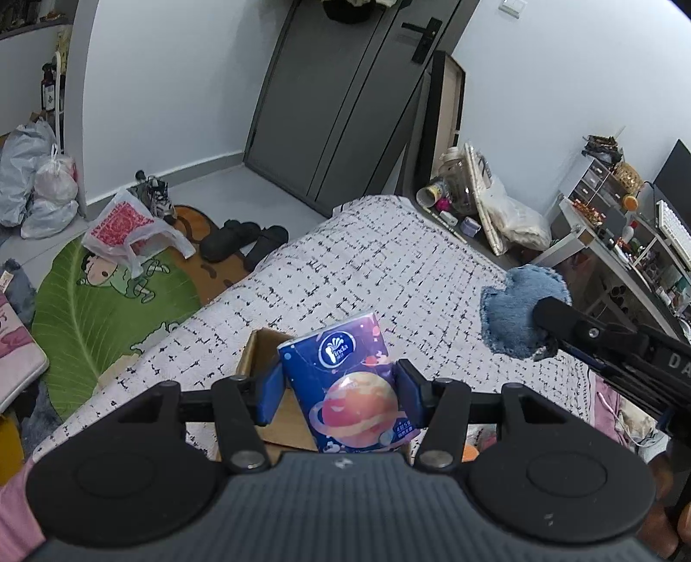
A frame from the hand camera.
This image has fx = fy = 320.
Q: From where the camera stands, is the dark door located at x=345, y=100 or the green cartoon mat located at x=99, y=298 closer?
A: green cartoon mat
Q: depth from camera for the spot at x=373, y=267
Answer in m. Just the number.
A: 0.540
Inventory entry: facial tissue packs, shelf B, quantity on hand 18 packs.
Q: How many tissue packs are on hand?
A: There are 18 packs on hand.
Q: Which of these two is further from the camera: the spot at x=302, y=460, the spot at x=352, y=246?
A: spot at x=352, y=246
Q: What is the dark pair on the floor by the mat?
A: It is a pair of black slippers or sandals.
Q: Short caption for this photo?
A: Gripper holding a tissue pack in a cluttered room
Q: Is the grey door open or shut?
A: Shut
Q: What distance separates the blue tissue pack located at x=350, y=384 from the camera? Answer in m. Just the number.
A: 0.133
